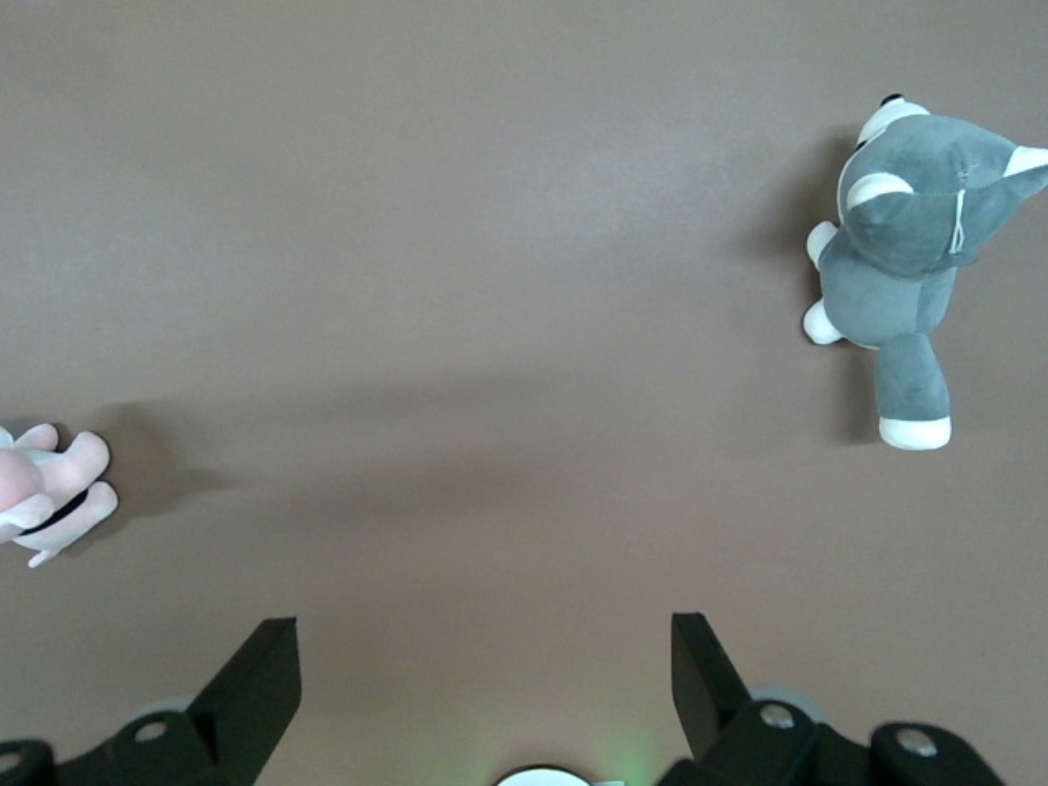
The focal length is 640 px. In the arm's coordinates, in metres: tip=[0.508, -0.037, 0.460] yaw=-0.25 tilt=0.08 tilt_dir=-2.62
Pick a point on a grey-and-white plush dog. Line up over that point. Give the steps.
Grey-and-white plush dog: at (929, 184)
Spot straight below the gripper: (540, 375)
Gap right in the picture ≈ 0.274 m
Gap up in the picture ≈ 0.153 m
Picture right, in the arm's axes = (cos(yaw), sin(yaw)) = (cos(-0.25), sin(-0.25)) = (0.969, -0.247)
Picture up, in the arm's axes = (-sin(yaw), cos(yaw)) = (0.247, 0.969)
Move = gap right × picture right + gap up × picture up = 0.274 × (0.969, -0.247) + 0.153 × (0.247, 0.969) = (0.303, 0.081) m
Goal = tip + move = (0.508, -0.037) + (0.303, 0.081) = (0.811, 0.044) m
Length of the move = √(0.303² + 0.081²) = 0.314 m
Lined up before moving (within 0.02 m)? 0.314 ≥ 0.02, so no
